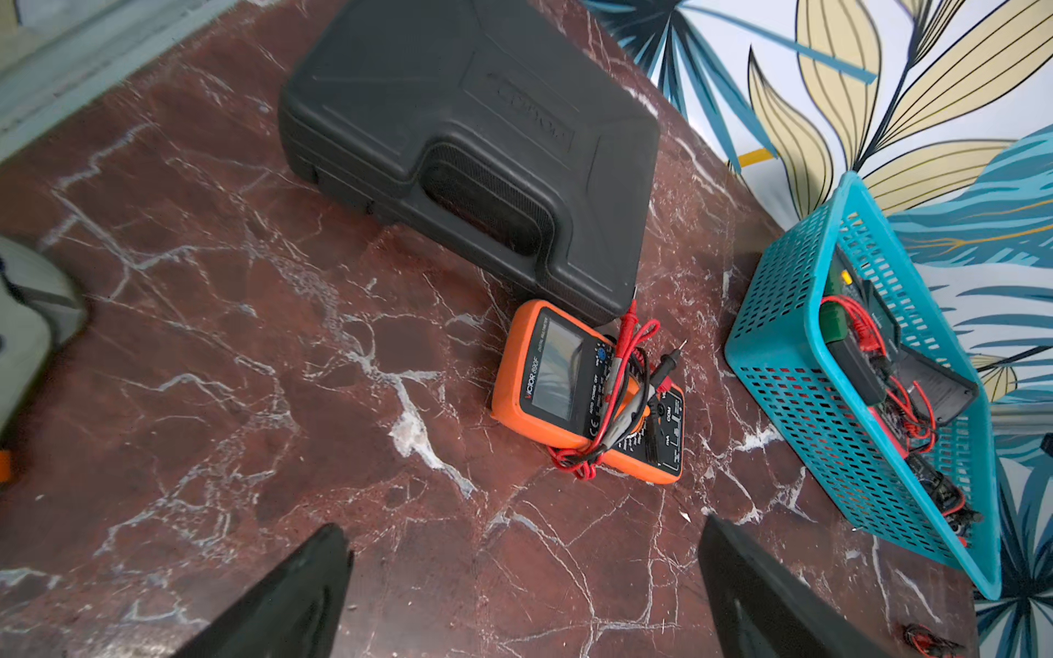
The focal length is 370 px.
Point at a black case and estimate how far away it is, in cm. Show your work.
Pixel: (451, 119)
Opposite edges: (317, 44), (648, 206)
Apparent size = sqrt((648 - 317)^2 + (206 - 44)^2) = 369 px
Actual size ≈ 22.7 cm
Distance from the camera = focal length * actual size / apparent size = 370 * 22.7 / 369 = 22.8 cm
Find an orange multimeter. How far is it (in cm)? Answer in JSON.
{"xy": [557, 357], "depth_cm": 24.1}
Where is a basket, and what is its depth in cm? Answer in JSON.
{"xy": [780, 359], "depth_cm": 33.2}
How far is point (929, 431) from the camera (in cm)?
36.0
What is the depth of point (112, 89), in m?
0.193
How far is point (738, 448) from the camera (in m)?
0.376
